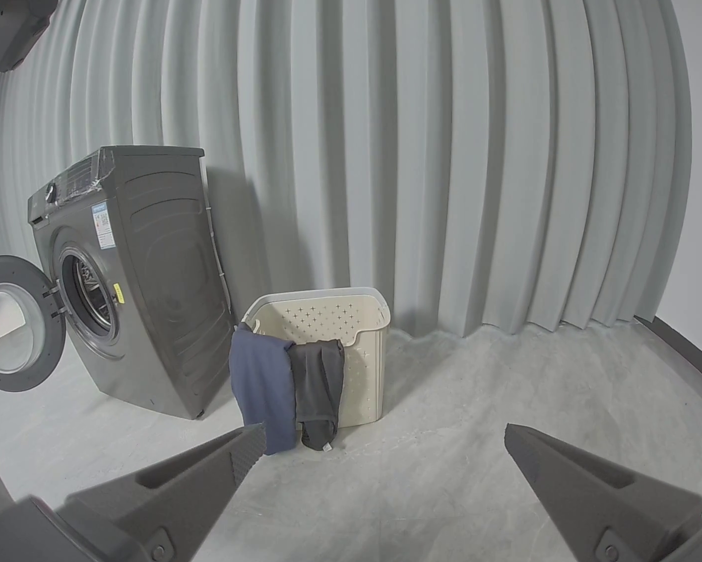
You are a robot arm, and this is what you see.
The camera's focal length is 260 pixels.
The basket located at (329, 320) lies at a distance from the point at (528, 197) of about 87.4 centimeters.
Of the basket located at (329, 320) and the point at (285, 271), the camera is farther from the point at (285, 271).
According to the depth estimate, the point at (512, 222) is 90.8 centimeters from the camera.
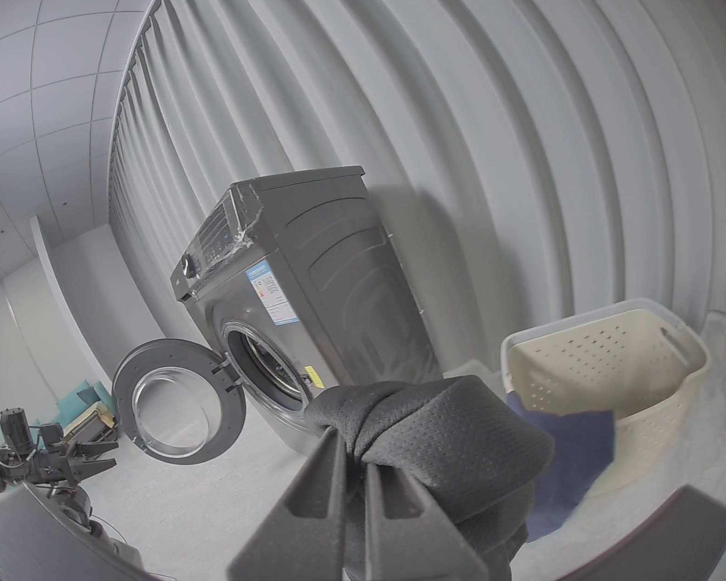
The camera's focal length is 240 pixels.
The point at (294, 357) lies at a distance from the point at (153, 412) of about 59.9 centimeters.
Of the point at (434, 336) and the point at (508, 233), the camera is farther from the point at (434, 336).
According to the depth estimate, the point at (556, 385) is 47.7 centimeters from the camera.
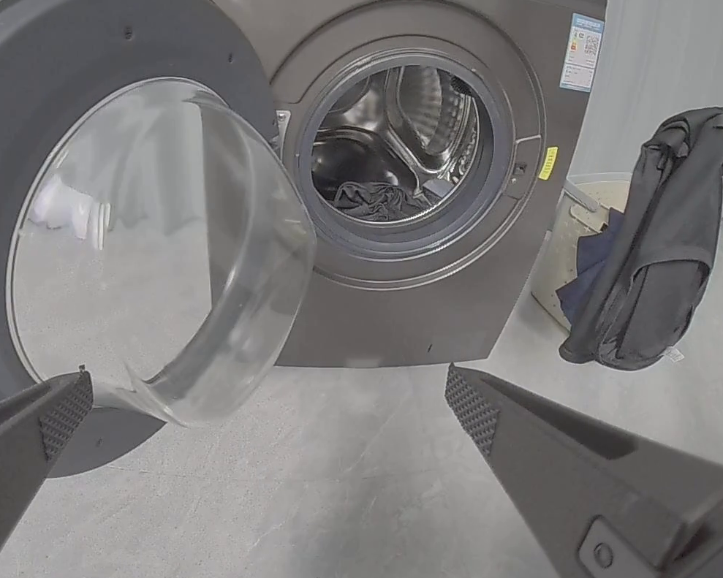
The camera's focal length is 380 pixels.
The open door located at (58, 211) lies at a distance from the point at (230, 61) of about 21.2 centimeters.
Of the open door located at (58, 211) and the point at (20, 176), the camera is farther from the open door located at (58, 211).
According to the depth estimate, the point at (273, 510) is 58.1 centimeters from the camera.
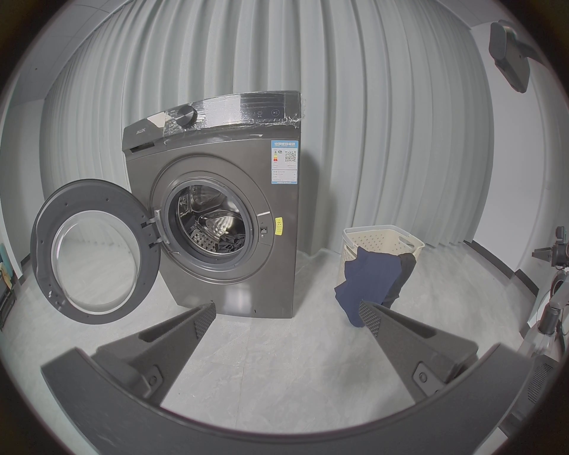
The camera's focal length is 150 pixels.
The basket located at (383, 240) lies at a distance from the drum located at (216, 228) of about 95.4 centimeters.
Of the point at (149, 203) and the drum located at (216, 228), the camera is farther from the drum located at (216, 228).
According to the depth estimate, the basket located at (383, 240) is 80.8 centimeters from the camera.
